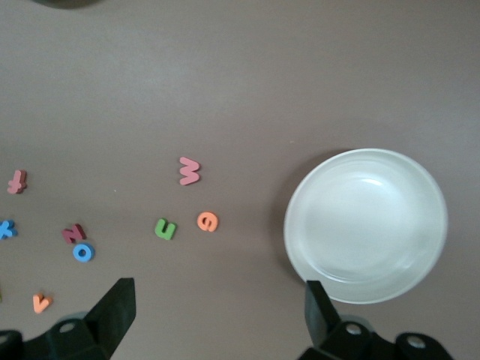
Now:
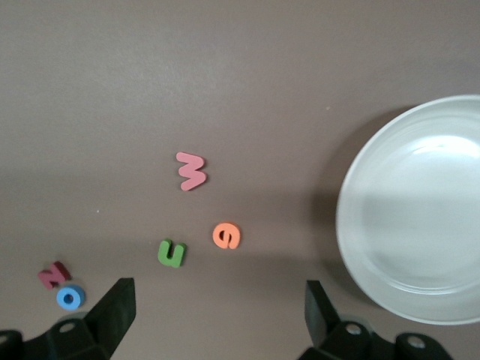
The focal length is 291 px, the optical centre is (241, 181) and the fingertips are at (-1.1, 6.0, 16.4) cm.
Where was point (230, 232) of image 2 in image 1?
[211, 219]
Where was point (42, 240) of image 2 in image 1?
[68, 206]
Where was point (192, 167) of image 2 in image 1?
[190, 169]
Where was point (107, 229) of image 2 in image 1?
[120, 205]
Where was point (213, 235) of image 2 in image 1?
[198, 219]
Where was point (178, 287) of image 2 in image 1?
[166, 255]
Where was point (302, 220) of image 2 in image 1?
[263, 218]
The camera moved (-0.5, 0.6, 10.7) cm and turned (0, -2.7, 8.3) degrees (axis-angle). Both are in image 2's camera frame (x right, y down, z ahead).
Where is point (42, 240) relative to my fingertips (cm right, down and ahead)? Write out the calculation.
Same point in image 1: (68, 206)
Lens distortion: small
With the camera's turn undone = (68, 206) rotated by (0, 2.7, -8.3) degrees = (91, 228)
Disparity in x = 91 - 42 = 49 px
Pixels from centre = 91 - 241 = -150 px
Depth = (focal length * move right - pixels from centre * move ahead) / disparity = (291 * (-0.5) - (-150) * 10.7) / 49 = (-145.5 - (-1605)) / 49 = 1459.5 / 49 = 29.8 cm
Right of the camera ~ -20.7 cm
Down from the camera ~ 6.1 cm
Offset = (right, down, depth) - fingertips = (-20.7, 6.1, 29.8) - (-1.1, 6.0, 16.4) = (-19.6, 0.1, 13.4) cm
If I closed now, would that point be between the fingertips? no
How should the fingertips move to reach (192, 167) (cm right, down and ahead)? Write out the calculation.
Same point in image 1: (190, 169)
Lens distortion: small, but the parallax is too slight for a reliable depth
Estimated depth ~ 26.7 cm
Right of the camera = (x - centre x) * depth / focal length = (192 - 241) * 26.7 / 291 = -4.5 cm
Down from the camera = (y - centre y) * depth / focal length = (167 - 181) * 26.7 / 291 = -1.3 cm
Offset = (right, down, depth) - fingertips = (-4.5, -1.3, 26.7) - (-1.1, 6.0, 16.4) = (-3.4, -7.3, 10.3) cm
If I closed now, would that point be between the fingertips? no
